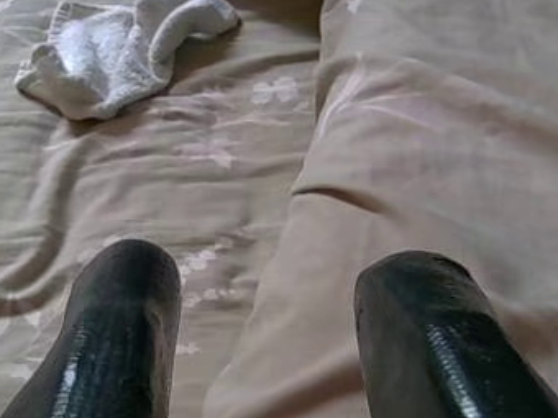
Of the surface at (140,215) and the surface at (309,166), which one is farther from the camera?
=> surface at (140,215)
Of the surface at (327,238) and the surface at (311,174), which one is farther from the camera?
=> surface at (311,174)
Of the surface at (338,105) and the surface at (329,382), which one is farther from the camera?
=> surface at (338,105)
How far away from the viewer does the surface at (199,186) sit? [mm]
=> 516
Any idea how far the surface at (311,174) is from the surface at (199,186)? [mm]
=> 141
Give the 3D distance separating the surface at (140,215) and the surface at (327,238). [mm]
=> 194
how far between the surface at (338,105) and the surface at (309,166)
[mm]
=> 58
